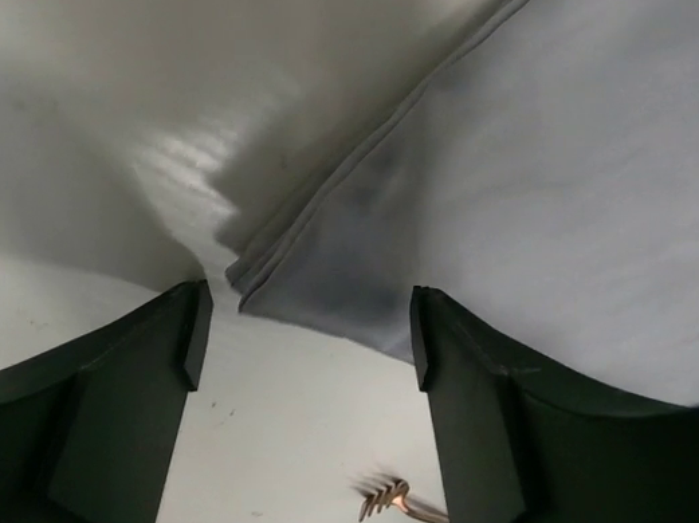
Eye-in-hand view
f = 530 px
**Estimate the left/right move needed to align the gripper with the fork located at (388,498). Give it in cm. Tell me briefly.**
About 4.4 centimeters right.

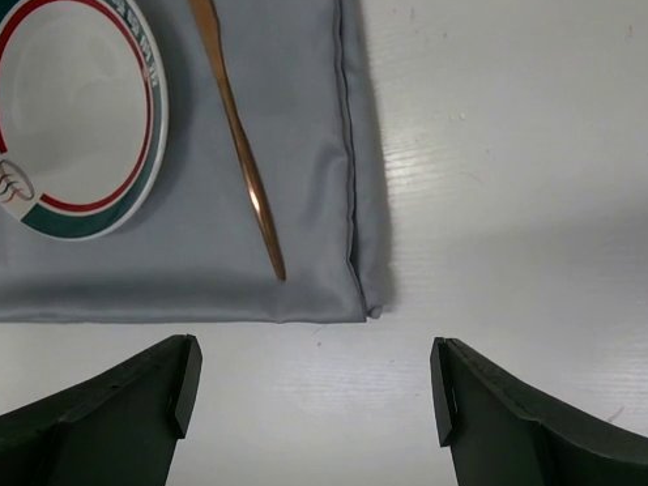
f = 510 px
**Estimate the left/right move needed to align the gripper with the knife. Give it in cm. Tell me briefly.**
About 6.0 centimeters left.

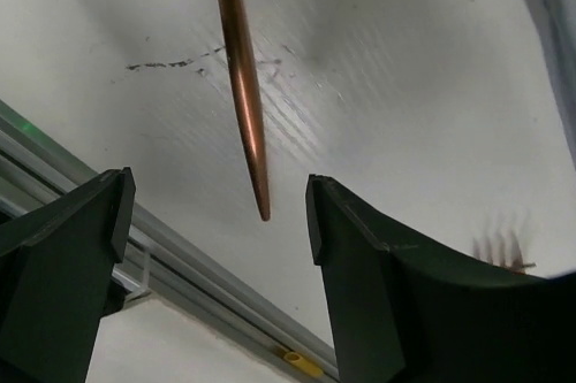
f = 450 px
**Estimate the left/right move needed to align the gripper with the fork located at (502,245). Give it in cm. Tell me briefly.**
About 13.9 centimeters right.

